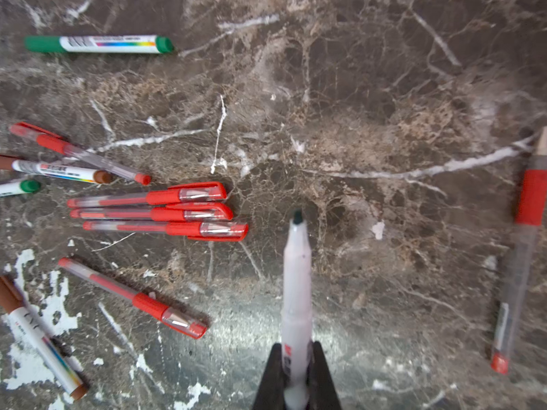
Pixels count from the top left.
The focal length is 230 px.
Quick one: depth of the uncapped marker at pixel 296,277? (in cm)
7.6 cm
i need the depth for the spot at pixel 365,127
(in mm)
148 mm
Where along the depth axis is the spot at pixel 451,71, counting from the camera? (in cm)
13.3 cm
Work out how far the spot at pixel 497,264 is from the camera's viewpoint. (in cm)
12.9 cm
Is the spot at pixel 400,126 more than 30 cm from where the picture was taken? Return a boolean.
false
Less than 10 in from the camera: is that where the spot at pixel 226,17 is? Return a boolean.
true
